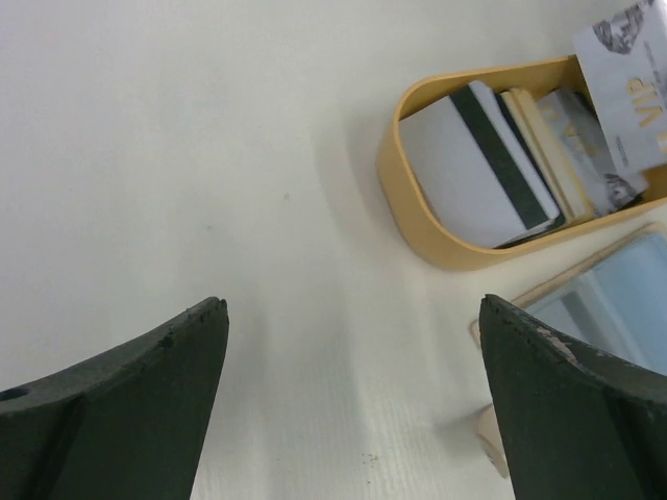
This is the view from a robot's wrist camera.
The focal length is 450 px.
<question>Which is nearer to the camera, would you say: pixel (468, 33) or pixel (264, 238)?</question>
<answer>pixel (264, 238)</answer>
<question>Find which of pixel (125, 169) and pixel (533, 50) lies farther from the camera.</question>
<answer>pixel (533, 50)</answer>
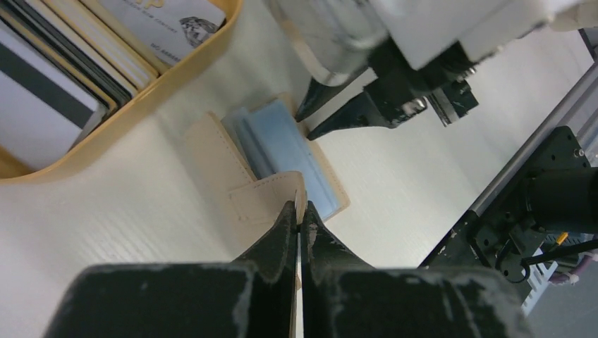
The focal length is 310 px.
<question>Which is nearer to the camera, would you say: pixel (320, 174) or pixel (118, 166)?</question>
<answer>pixel (118, 166)</answer>
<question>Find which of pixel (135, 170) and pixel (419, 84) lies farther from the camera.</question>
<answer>pixel (135, 170)</answer>
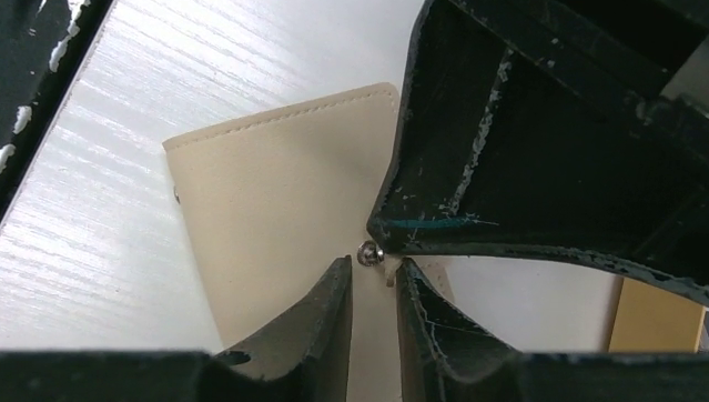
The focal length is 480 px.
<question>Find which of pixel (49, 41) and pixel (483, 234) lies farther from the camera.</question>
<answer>pixel (49, 41)</answer>
